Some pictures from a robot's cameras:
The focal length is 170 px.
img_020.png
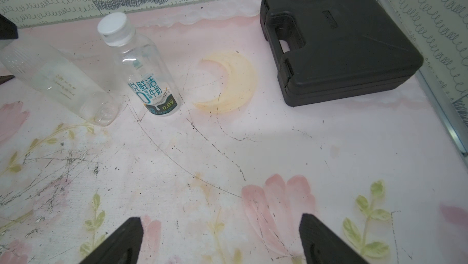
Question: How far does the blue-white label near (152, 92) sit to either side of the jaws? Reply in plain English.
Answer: The left/right gap between the gripper fingers and the blue-white label near (152, 92) measures 11cm left.

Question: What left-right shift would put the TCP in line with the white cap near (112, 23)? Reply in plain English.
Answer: Seen from the wrist camera, the white cap near (112, 23) is offset from the fingertips by 13cm left.

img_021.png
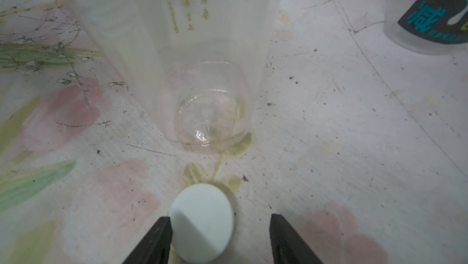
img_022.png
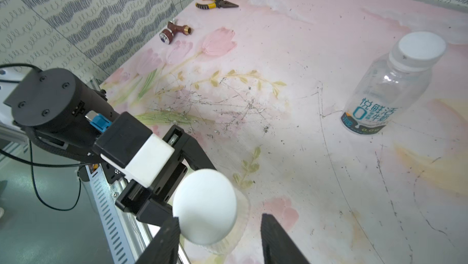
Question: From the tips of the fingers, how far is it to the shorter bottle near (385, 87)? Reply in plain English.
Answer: The shorter bottle near (385, 87) lies roughly 26cm from the fingertips.

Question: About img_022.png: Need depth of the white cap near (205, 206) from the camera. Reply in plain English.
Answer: The z-distance from the camera to the white cap near (205, 206) is 9cm.

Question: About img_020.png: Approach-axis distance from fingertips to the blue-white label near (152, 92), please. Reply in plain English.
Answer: Along where the gripper points, the separation between its tips and the blue-white label near (152, 92) is 20cm.

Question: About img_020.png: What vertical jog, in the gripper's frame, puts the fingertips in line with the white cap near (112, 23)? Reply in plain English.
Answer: To line the gripper up with the white cap near (112, 23) in its own frame, it must move 10cm up.

